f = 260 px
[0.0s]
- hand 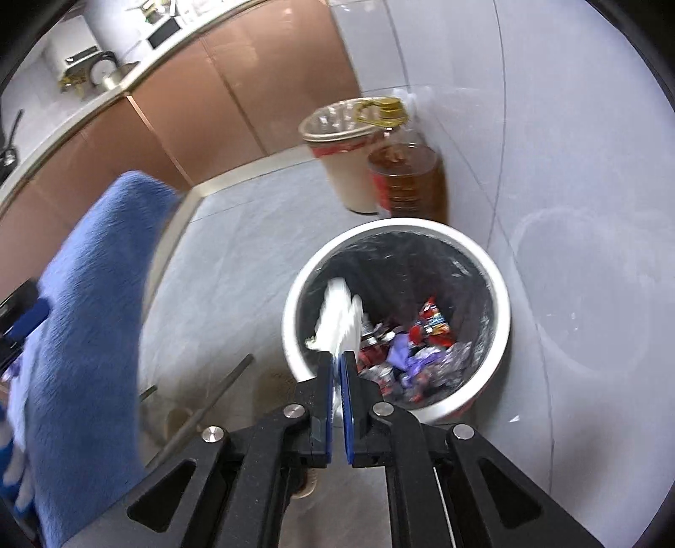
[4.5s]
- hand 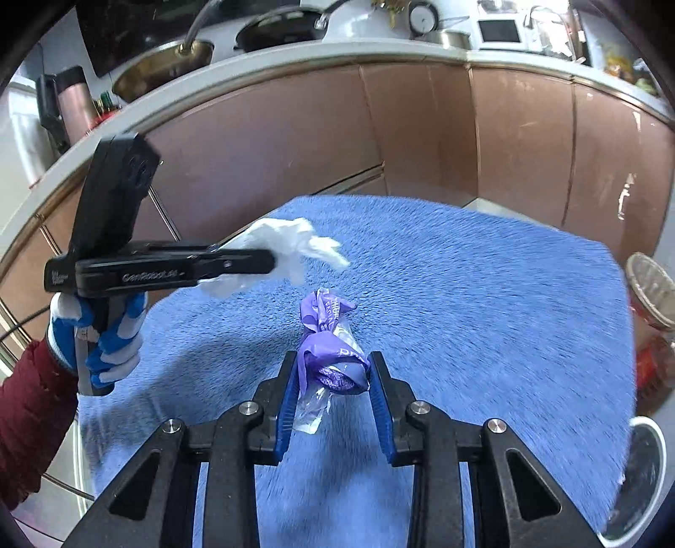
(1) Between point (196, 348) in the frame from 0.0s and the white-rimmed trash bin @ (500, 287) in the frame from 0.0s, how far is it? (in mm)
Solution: 726 mm
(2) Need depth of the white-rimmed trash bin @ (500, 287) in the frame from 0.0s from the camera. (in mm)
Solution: 231 mm
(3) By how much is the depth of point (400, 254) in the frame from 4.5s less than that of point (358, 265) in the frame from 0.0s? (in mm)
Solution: 53 mm
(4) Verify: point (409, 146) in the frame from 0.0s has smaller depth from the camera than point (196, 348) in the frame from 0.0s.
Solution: yes
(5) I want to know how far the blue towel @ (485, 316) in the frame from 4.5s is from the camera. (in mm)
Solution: 207 mm
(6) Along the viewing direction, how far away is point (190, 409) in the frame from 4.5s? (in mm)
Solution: 213 mm
